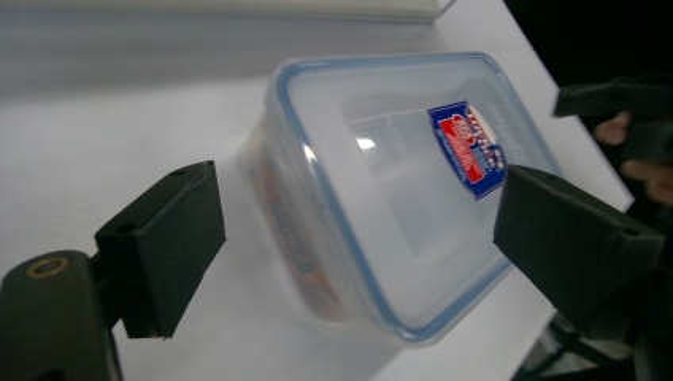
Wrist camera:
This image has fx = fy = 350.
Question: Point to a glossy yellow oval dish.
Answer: This photo doesn't show any glossy yellow oval dish.

Question: More than 36 centimeters between the camera and point (x=480, y=203)?
Answer: No

Question: container visible?
Answer: Yes

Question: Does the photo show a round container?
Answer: No

Question: At what distance from the camera does point (x=116, y=73) appear? [centimetres]
Answer: Roughly 17.1 centimeters

